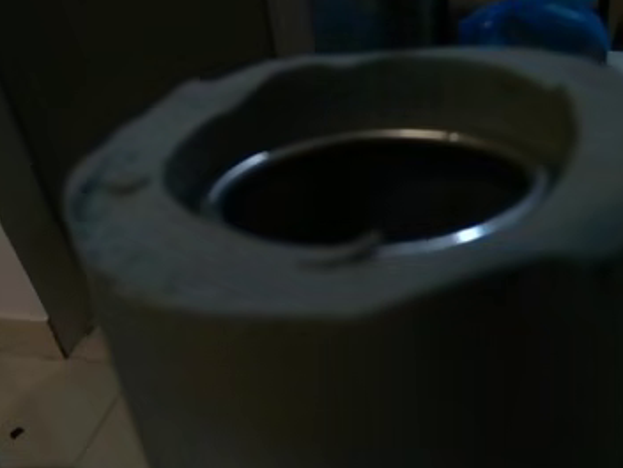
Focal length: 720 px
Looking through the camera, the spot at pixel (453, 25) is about 149.4 centimeters away.
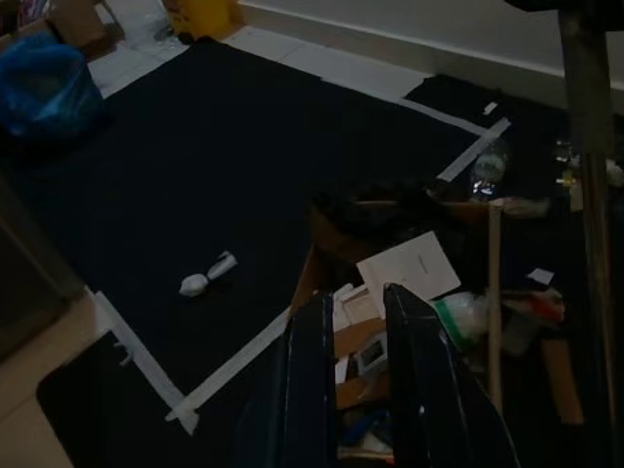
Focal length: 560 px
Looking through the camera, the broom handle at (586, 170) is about 37.8 centimeters away.
